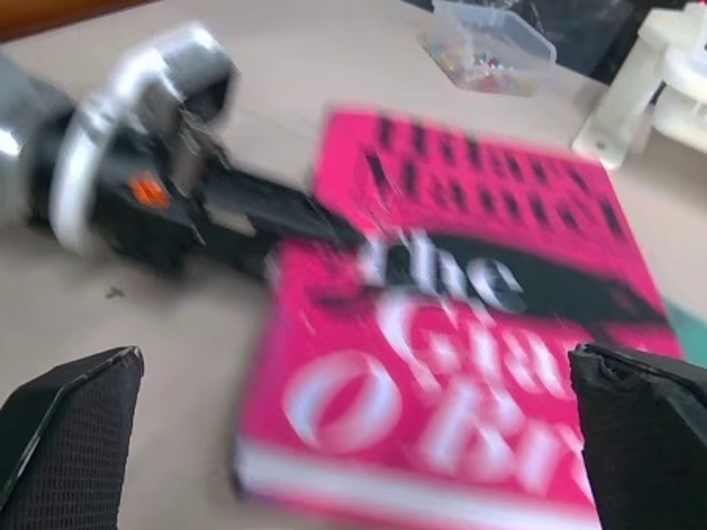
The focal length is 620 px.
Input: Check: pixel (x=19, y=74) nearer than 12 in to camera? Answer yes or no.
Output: yes
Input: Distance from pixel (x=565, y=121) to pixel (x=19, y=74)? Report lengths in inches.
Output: 19.7 in
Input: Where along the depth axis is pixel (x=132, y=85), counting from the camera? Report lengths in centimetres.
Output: 23.3 cm
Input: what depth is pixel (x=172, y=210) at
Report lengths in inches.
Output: 8.8 in
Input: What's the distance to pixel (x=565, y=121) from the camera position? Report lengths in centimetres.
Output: 60.6 cm
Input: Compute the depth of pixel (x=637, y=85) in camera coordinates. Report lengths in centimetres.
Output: 56.2 cm
